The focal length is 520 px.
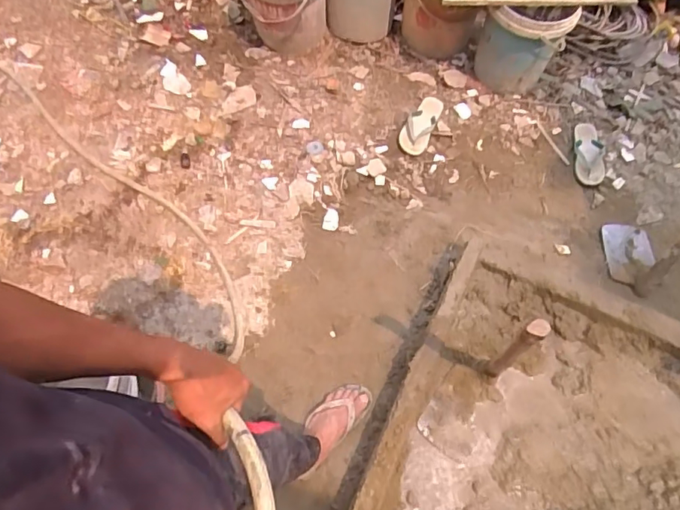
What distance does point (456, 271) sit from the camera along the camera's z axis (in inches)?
55.30

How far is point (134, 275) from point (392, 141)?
92.2cm

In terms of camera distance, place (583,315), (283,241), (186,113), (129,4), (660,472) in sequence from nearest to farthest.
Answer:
(660,472)
(583,315)
(283,241)
(186,113)
(129,4)

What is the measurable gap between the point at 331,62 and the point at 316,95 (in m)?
0.201

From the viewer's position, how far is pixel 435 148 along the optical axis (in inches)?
70.01

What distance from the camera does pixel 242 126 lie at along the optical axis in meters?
1.796

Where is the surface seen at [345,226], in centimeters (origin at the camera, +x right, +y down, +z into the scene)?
(2.1, -9.0, 165.5)

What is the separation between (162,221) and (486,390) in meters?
1.068

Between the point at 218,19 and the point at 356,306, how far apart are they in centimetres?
131.4

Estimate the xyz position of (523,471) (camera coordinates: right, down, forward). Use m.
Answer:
(0.461, 0.541, 1.273)

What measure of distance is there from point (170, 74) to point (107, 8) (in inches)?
15.60

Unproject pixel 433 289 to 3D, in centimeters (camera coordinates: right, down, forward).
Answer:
(27.5, 10.2, 150.0)

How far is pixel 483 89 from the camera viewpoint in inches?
73.97

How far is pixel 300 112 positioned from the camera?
1.840m

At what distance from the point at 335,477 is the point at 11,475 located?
1149mm

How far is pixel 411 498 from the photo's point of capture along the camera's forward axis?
4.186 ft

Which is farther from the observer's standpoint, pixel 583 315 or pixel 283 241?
pixel 283 241

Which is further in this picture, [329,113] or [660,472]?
[329,113]

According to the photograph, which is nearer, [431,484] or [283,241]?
[431,484]

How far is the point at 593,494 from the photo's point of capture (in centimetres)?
120.9

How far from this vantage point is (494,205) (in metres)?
1.682

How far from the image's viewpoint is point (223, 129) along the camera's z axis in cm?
178.0

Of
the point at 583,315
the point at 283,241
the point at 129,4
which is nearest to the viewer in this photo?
the point at 583,315
